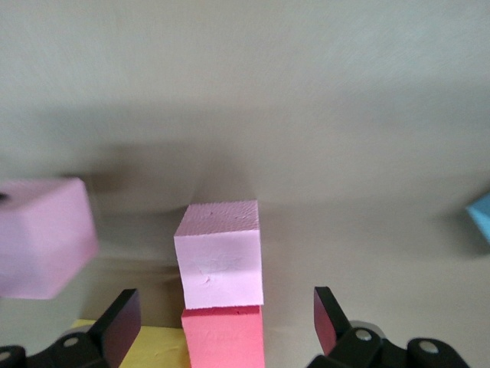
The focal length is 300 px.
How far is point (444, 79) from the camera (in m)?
0.221
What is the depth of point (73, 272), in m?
0.211
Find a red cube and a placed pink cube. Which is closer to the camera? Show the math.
Red cube: at (223, 338), depth ≈ 23.3 cm
Placed pink cube: at (220, 252), depth ≈ 20.5 cm
Compare the depths: 20.5 < 23.3
Answer: placed pink cube
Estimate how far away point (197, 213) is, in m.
0.236
